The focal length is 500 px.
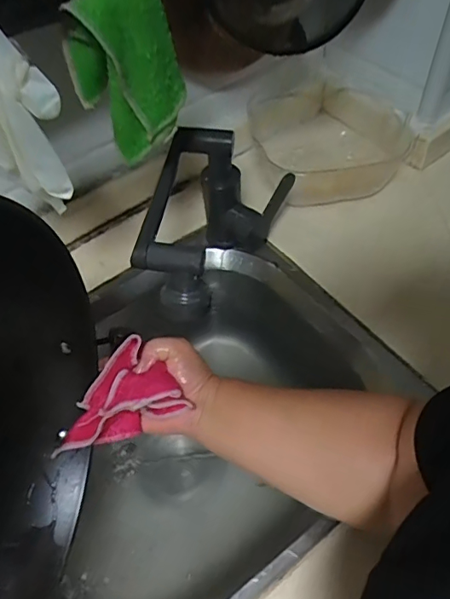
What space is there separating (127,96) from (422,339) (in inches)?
18.00

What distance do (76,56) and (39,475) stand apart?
0.355 m

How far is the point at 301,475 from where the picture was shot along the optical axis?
399 millimetres

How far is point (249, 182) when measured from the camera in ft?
2.684

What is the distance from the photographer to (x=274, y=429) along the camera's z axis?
40.9 centimetres

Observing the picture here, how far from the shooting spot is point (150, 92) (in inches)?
17.20

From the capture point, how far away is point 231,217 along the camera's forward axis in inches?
25.27

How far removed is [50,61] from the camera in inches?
16.81

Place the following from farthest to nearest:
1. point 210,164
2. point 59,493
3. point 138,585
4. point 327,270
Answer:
1. point 327,270
2. point 210,164
3. point 138,585
4. point 59,493

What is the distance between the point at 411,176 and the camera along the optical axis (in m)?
0.752

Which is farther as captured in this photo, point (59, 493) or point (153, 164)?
point (153, 164)

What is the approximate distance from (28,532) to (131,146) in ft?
1.166

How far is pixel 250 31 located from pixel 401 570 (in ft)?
1.936

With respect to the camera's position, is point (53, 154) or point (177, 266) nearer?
point (53, 154)

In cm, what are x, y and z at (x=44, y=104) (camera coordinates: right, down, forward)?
(-13.2, -14.2, 37.4)

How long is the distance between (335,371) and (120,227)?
36.9 centimetres

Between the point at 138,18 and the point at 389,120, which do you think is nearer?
the point at 138,18

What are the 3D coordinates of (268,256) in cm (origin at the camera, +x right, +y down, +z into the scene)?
(5.9, -5.6, 67.0)

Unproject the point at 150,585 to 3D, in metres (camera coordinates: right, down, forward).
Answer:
(-0.080, 0.308, 0.525)

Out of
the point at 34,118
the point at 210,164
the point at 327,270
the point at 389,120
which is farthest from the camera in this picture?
the point at 327,270

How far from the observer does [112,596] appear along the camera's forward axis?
20.30 inches

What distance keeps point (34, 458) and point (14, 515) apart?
49mm

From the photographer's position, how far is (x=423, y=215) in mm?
654
